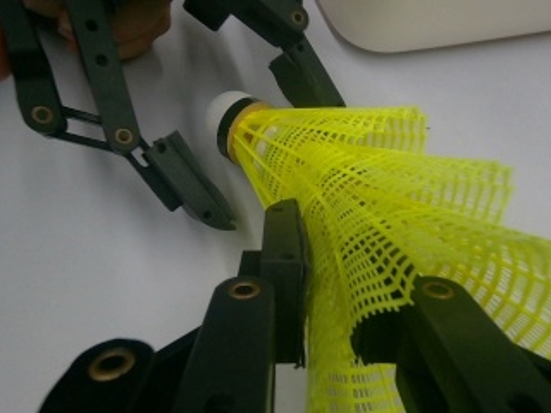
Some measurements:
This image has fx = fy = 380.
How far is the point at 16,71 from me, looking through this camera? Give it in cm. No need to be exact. 11 cm
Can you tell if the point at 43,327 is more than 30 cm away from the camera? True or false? false
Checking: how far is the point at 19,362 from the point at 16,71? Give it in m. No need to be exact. 0.09 m
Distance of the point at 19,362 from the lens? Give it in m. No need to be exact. 0.13 m
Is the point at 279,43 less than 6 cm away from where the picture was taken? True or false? false
